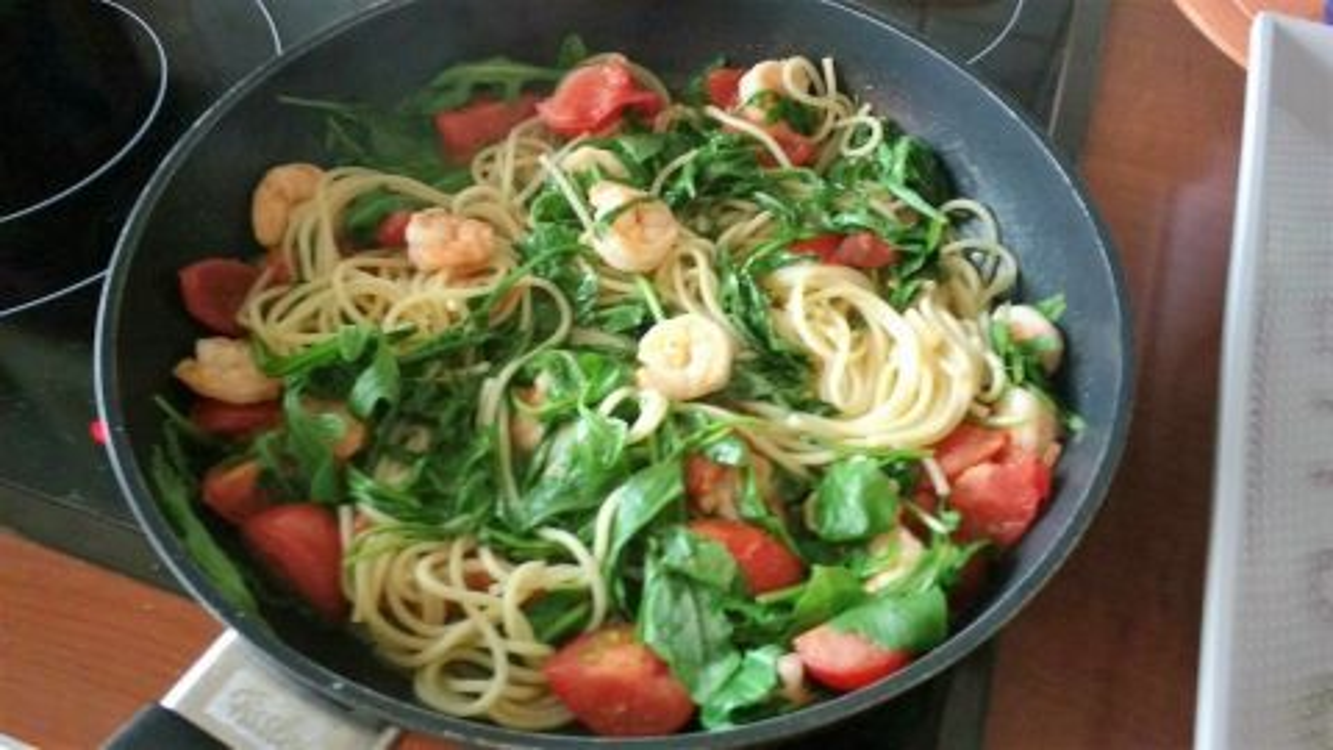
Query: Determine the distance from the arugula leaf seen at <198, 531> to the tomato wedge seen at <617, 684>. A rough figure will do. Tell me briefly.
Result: ~119 mm
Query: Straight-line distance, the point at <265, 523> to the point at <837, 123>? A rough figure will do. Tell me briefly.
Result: 239 mm
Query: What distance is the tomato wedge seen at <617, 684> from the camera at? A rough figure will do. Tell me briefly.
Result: Looks like 493 mm.
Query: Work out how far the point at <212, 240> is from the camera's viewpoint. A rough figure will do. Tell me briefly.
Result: 580 mm.
